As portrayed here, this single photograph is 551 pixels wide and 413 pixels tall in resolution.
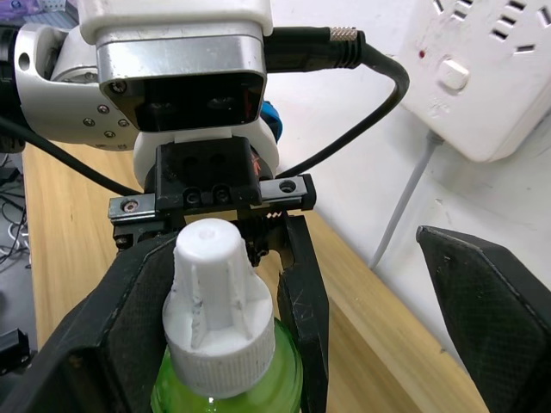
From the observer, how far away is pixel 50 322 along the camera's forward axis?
0.885ft

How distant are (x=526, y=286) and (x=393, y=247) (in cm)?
27.8

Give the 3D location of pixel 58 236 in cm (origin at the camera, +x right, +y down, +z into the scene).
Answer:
(-21.9, 3.0, 33.3)

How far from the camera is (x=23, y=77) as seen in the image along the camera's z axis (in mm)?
158

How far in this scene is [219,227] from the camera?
0.07 meters

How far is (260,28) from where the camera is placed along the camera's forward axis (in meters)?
0.09

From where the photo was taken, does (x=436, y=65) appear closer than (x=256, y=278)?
No

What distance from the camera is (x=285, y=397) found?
0.09 metres

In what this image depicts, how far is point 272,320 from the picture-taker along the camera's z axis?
8.1 centimetres

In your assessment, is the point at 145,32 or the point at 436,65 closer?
the point at 145,32

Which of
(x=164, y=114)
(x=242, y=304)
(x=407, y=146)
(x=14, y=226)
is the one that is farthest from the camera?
(x=14, y=226)

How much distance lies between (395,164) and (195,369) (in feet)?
0.86

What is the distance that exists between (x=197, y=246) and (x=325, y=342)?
58 millimetres

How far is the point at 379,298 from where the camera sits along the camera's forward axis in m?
0.31

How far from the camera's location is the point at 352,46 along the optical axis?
4.03 inches

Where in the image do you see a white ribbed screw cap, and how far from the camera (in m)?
(219, 296), 0.071 m

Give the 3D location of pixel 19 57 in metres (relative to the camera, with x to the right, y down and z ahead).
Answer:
(-0.121, -0.071, 0.156)

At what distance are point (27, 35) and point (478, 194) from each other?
0.28 metres
